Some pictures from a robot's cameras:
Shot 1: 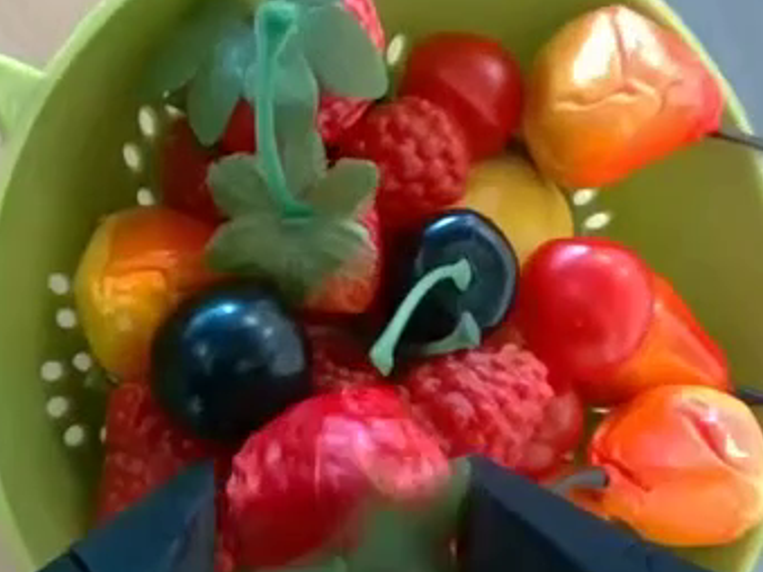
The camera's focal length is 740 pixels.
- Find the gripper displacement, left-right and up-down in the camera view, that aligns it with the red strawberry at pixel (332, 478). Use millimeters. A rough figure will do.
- It needs 4 mm left and 8 mm up.
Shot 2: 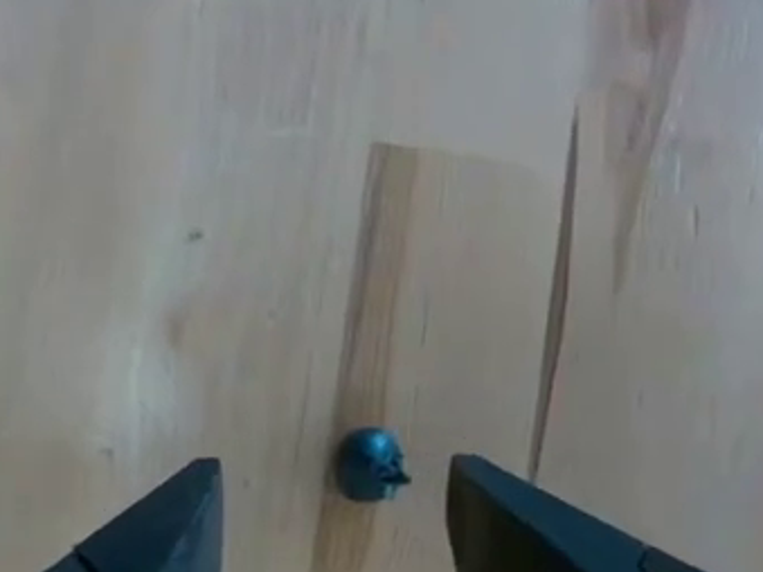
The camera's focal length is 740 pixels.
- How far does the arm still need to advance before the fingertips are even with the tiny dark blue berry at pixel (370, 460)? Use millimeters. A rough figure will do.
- Something like 36 mm.
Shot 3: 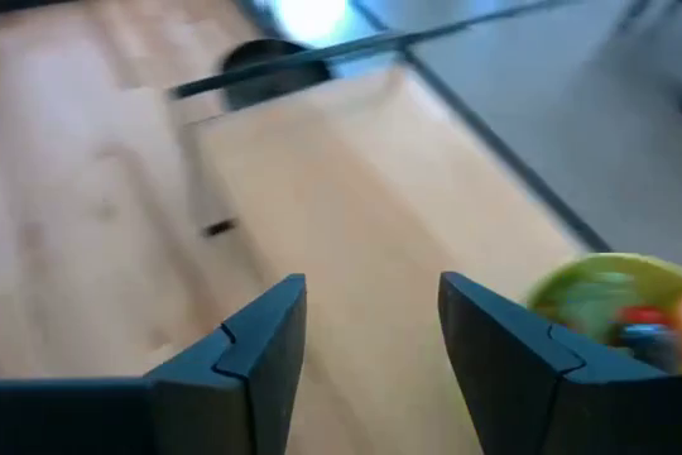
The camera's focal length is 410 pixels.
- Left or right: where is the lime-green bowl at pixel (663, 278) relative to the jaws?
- Right, as far as I can tell.
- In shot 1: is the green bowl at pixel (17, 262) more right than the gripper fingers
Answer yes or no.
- no
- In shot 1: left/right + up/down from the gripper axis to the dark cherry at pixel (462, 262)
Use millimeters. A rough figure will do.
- 18 mm right and 31 mm up.
